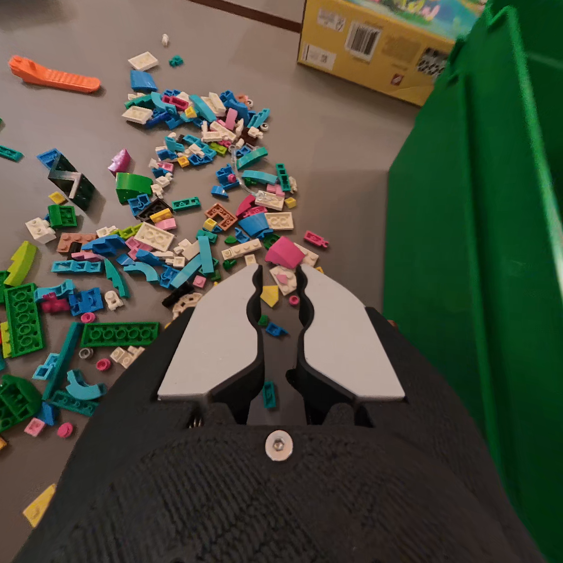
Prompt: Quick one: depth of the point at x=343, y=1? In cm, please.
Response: 22.2 cm.

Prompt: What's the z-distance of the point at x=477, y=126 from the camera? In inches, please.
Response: 4.8 in.

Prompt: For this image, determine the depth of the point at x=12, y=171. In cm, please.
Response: 19.4 cm.

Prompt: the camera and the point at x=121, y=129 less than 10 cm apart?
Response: No.

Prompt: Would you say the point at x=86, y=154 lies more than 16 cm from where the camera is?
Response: Yes.

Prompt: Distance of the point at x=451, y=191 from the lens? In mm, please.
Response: 130 mm.

